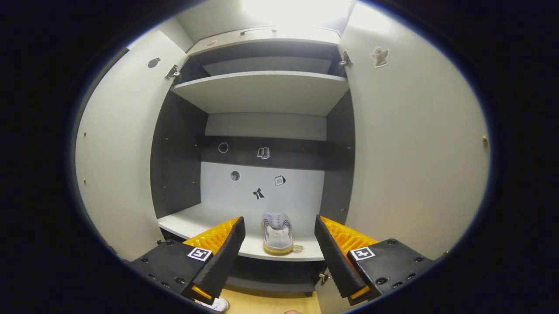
Question: the depth at the open shoe cabinet at pixel (262, 91), in cm? Reply in plain English.
Answer: The distance from the camera to the open shoe cabinet at pixel (262, 91) is 34.0 cm.

Question: how far away is the open shoe cabinet at pixel (262, 91) from the point at (170, 142)
Give it in cm. Reply in plain English.
Answer: The segment joining the point at (170, 142) and the open shoe cabinet at pixel (262, 91) has a length of 31.8 cm.

Question: What's the distance from my viewpoint to the point at (170, 142), in cm? Reply in plain English.
Answer: The camera's distance to the point at (170, 142) comes out to 31.8 cm.

Question: Guess how far the point at (230, 244) is from the lens. Give it in cm. Reply in plain English.
Answer: The estimated depth of the point at (230, 244) from the camera is 9.0 cm.

